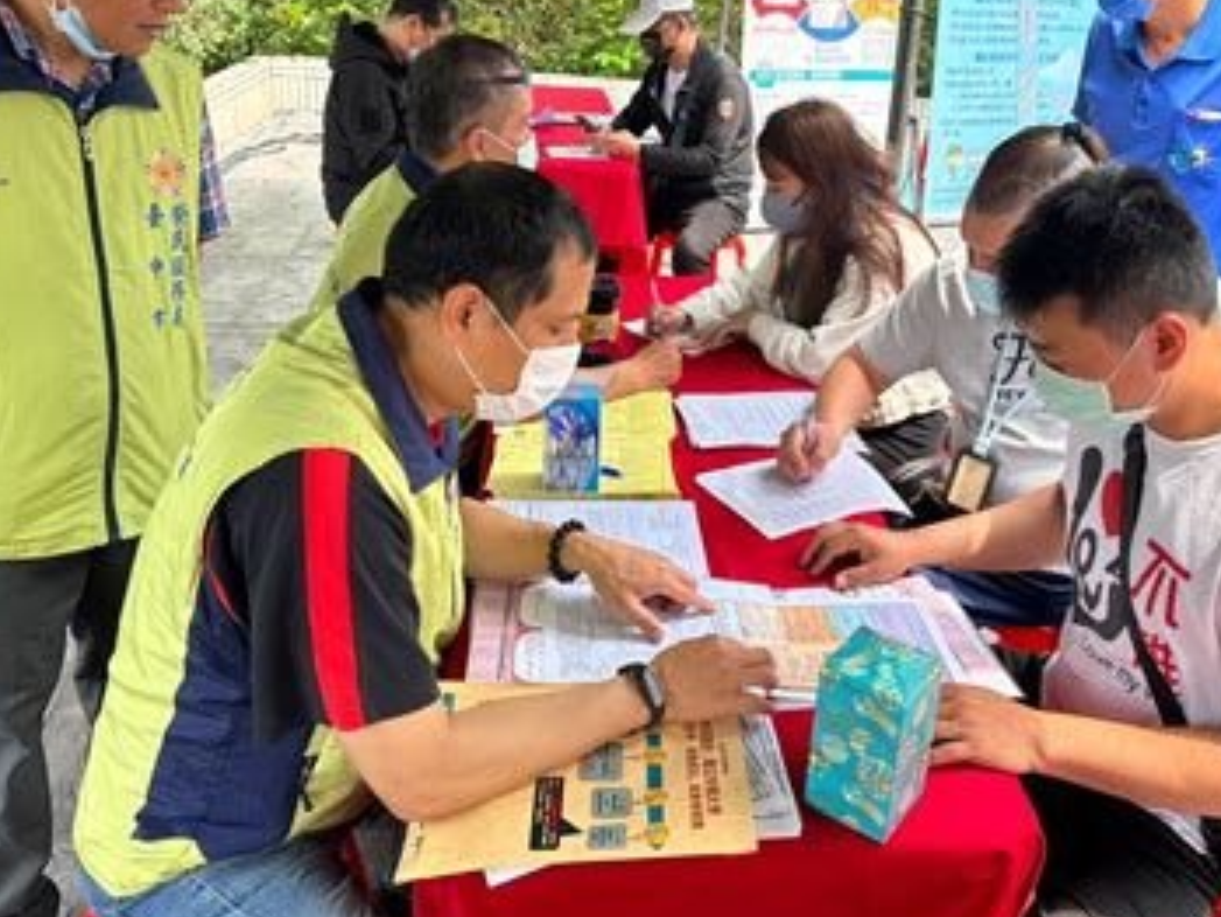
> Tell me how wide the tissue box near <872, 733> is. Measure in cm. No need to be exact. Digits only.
9
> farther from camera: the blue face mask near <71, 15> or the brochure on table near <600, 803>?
blue face mask
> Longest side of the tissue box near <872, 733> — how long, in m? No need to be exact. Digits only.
0.15
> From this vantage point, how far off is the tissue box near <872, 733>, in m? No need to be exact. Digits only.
1.15
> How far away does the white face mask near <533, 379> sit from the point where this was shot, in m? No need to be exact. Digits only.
1.39
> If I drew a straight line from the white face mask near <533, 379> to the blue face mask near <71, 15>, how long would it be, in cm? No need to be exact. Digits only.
66
